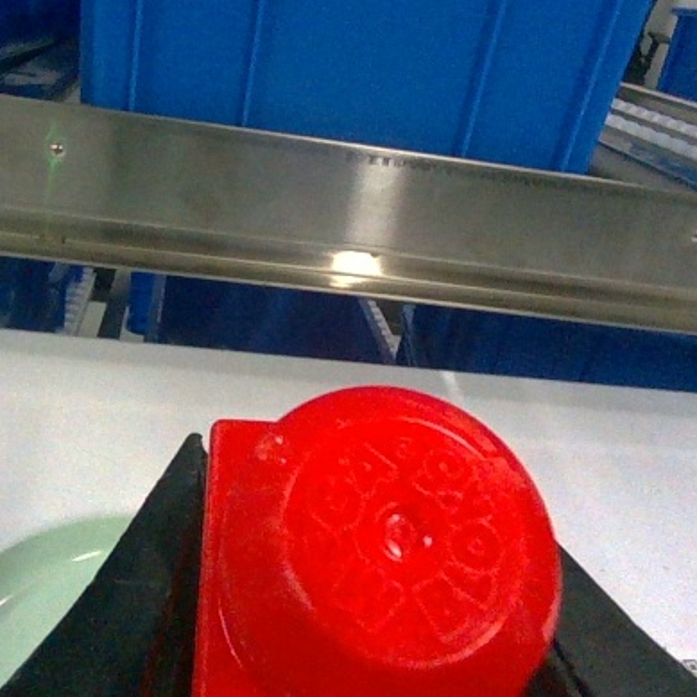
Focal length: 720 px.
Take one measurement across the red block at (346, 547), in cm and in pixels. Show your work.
Physical size ≈ 3.4 cm
Edges: (203, 547), (558, 547)
Size in the image = 558 - 203 = 355 px
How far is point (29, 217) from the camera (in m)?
0.427
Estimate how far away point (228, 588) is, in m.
0.065
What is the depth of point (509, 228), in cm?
45.1
